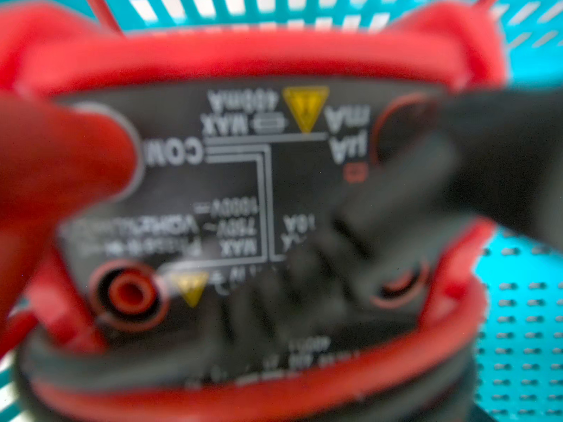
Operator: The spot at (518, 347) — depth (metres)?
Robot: That's 0.140 meters.
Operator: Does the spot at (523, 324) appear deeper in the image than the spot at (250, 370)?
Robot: Yep.
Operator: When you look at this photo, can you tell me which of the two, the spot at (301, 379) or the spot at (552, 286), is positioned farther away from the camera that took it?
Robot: The spot at (552, 286) is deeper.
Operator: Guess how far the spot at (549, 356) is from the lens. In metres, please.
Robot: Around 0.140 meters.
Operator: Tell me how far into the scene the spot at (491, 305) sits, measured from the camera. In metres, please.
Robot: 0.135 meters, roughly.
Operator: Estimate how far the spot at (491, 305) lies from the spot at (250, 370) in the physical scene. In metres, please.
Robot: Close to 0.144 meters.
